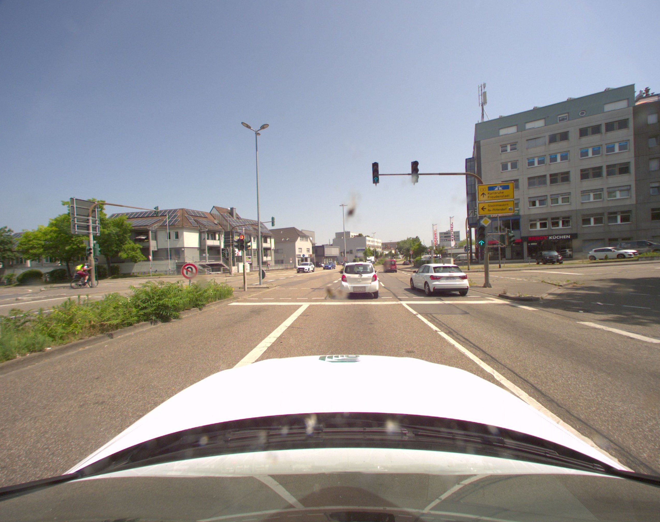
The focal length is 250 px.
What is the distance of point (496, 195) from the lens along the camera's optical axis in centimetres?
1311

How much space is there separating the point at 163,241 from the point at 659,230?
71.1 meters

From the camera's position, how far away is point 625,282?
43.7 ft

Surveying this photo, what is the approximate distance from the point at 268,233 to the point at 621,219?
60387 mm

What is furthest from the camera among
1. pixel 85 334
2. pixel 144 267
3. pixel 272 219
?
pixel 144 267

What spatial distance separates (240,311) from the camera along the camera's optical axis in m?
8.43

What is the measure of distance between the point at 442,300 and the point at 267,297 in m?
7.43

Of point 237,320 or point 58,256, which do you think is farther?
point 58,256

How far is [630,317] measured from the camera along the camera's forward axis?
241 inches

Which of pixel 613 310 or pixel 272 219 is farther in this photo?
pixel 272 219

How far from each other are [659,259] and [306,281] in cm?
3685

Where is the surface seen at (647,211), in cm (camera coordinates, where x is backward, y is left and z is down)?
(-3170, -4154, -636)

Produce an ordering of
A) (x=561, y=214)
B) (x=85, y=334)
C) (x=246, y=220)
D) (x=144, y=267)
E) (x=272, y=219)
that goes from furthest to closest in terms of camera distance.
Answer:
(x=246, y=220) > (x=144, y=267) > (x=561, y=214) > (x=272, y=219) > (x=85, y=334)

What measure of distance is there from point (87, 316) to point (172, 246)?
42180 mm

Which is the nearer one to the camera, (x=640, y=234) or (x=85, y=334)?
(x=85, y=334)

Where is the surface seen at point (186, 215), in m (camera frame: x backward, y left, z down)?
(-44.61, 25.28, -7.84)

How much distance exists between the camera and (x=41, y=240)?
1494 inches

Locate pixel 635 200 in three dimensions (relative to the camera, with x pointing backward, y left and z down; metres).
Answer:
(-32.18, -40.60, -7.87)

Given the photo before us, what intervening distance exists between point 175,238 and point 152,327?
42.3 meters

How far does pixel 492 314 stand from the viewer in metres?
6.82

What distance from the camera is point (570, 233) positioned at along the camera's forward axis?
35.4 metres

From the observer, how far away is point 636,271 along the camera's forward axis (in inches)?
700

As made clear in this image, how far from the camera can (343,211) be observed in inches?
1531
